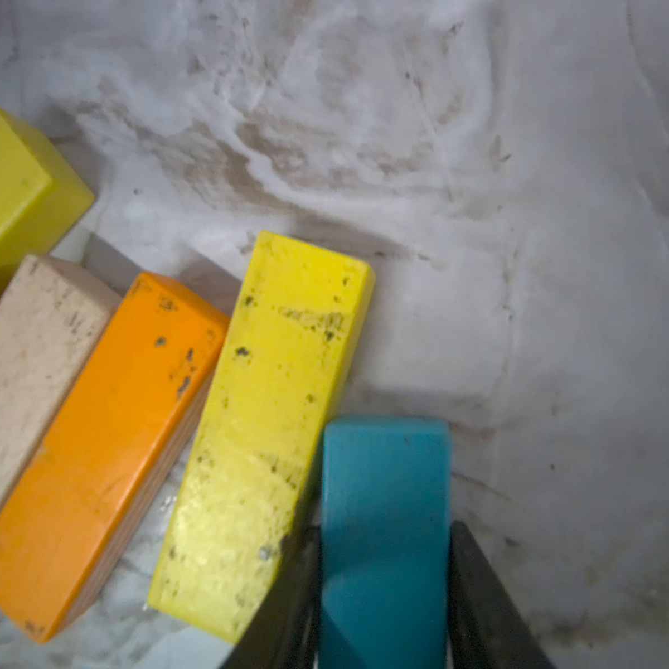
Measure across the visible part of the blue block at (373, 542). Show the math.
Actual span ≈ 2.8 cm
Edges: (320, 542), (449, 544)
Span in pixels = √((449 − 320)² + (544 − 542)²) = 129 px
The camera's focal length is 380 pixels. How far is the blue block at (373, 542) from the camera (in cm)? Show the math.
Distance from the camera = focal length × actual span / span in pixels = 380 × 2.8 / 129 = 8.2 cm
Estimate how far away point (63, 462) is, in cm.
9.4
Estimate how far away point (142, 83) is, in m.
0.114
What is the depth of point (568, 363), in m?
0.096
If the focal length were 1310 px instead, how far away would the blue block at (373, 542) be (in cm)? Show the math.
Distance from the camera = focal length × actual span / span in pixels = 1310 × 2.8 / 129 = 28.4 cm
